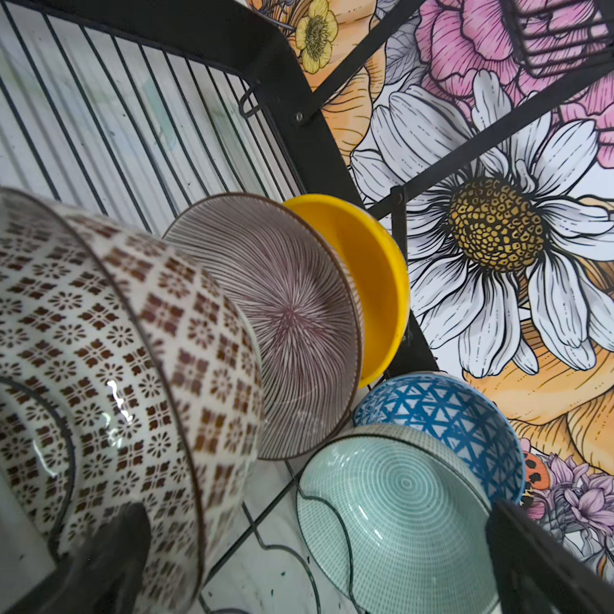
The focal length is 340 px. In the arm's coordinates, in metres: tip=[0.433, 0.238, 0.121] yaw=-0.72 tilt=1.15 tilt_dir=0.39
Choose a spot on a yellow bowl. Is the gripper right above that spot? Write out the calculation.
Yellow bowl: at (352, 231)
Going straight down, the gripper lands at: (154, 523)
Offset right in the picture ≈ 0.034 m
Offset up in the picture ≈ 0.125 m
Picture right, in the arm's axes = (cos(yaw), sin(yaw)) = (cos(-0.72), sin(-0.72)) = (0.752, -0.659)
Picture up, in the arm's axes = (-sin(yaw), cos(yaw)) = (0.659, 0.752)
Move = offset right × picture right + offset up × picture up = 0.034 × (0.752, -0.659) + 0.125 × (0.659, 0.752) = (0.108, 0.072) m
Target = tip + move = (0.433, 0.238) + (0.108, 0.072) = (0.541, 0.310) m
Length of the move = √(0.108² + 0.072²) = 0.130 m
Lined up (within 0.02 m)? 0.130 ≥ 0.02, so no
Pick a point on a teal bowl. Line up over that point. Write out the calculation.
Teal bowl: at (407, 497)
Going straight down, the gripper lands at: (154, 523)
Offset right in the picture ≈ 0.147 m
Offset up in the picture ≈ 0.012 m
Picture right, in the arm's axes = (cos(yaw), sin(yaw)) = (cos(-0.72), sin(-0.72)) = (0.752, -0.659)
Picture up, in the arm's axes = (-sin(yaw), cos(yaw)) = (0.659, 0.752)
Move = offset right × picture right + offset up × picture up = 0.147 × (0.752, -0.659) + 0.012 × (0.659, 0.752) = (0.118, -0.088) m
Target = tip + move = (0.433, 0.238) + (0.118, -0.088) = (0.551, 0.150) m
Length of the move = √(0.118² + (-0.088)²) = 0.147 m
Already lined up (within 0.02 m)? 0.147 ≥ 0.02, so no
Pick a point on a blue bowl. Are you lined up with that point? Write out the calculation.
Blue bowl: at (427, 401)
Going straight down, the gripper lands at: (154, 523)
Offset right in the picture ≈ 0.176 m
Offset up in the picture ≈ 0.076 m
Picture right, in the arm's axes = (cos(yaw), sin(yaw)) = (cos(-0.72), sin(-0.72)) = (0.752, -0.659)
Picture up, in the arm's axes = (-sin(yaw), cos(yaw)) = (0.659, 0.752)
Move = offset right × picture right + offset up × picture up = 0.176 × (0.752, -0.659) + 0.076 × (0.659, 0.752) = (0.182, -0.059) m
Target = tip + move = (0.433, 0.238) + (0.182, -0.059) = (0.615, 0.179) m
Length of the move = √(0.182² + (-0.059)²) = 0.191 m
Lined up (within 0.02 m)? 0.191 ≥ 0.02, so no
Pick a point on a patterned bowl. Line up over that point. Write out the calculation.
Patterned bowl: at (106, 342)
Going straight down, the gripper lands at: (154, 523)
Offset right in the picture ≈ -0.046 m
Offset up in the picture ≈ 0.062 m
Picture right, in the arm's axes = (cos(yaw), sin(yaw)) = (cos(-0.72), sin(-0.72)) = (0.752, -0.659)
Picture up, in the arm's axes = (-sin(yaw), cos(yaw)) = (0.659, 0.752)
Move = offset right × picture right + offset up × picture up = -0.046 × (0.752, -0.659) + 0.062 × (0.659, 0.752) = (0.006, 0.077) m
Target = tip + move = (0.433, 0.238) + (0.006, 0.077) = (0.439, 0.315) m
Length of the move = √(0.006² + 0.077²) = 0.077 m
Already lined up (within 0.02 m)? 0.077 ≥ 0.02, so no
